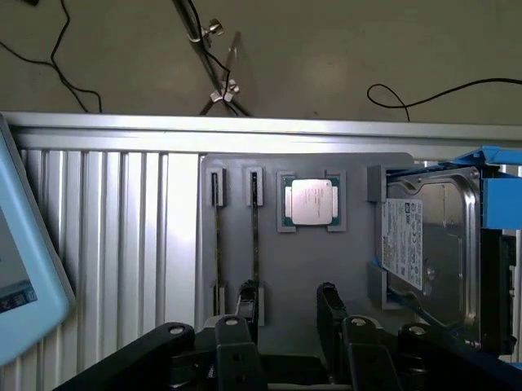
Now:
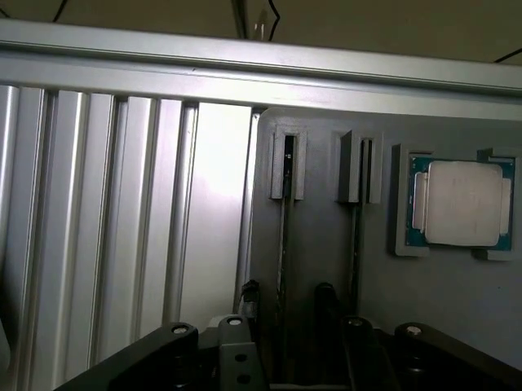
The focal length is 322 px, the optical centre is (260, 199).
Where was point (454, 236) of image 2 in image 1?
[307, 219]
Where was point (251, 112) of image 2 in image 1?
[198, 156]
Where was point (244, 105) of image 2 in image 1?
[193, 153]
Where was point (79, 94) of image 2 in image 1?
[100, 153]
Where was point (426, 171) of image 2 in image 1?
[290, 185]
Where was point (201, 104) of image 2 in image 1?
[170, 154]
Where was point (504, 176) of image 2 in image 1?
[333, 185]
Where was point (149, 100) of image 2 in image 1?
[140, 154]
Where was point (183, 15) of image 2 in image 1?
[167, 40]
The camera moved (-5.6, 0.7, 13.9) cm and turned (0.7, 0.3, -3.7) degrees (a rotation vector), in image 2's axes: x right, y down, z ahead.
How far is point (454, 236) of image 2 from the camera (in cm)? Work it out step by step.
Same point in image 1: (307, 219)
Lens distortion: small
Corrected for the turn = (307, 219) rotated by (-0.7, -0.3, 3.7) degrees = (304, 226)
Parallax in x = 304 - 454 = -150 px
Pixels from centre = 304 - 260 = 44 px
Depth = (focal length * move right - pixels from centre * move ahead) / parallax = (322 * (-5.6) - 44 * 13.9) / (-150) = (-1803.2 - 611.6) / (-150) = -2414.8 / (-150) = 16.1 cm
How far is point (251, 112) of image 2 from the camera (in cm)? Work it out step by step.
Same point in image 1: (198, 156)
Lens distortion: small
Corrected for the turn = (198, 156) rotated by (-0.7, -0.3, 3.7) degrees = (199, 156)
Parallax in x = 199 - 251 = -52 px
Pixels from centre = 199 - 260 = -61 px
Depth = (focal length * move right - pixels from centre * move ahead) / parallax = (322 * (-5.6) - (-61) * 13.9) / (-52) = (-1803.2 - (-847.9)) / (-52) = -955.3 / (-52) = 18.4 cm
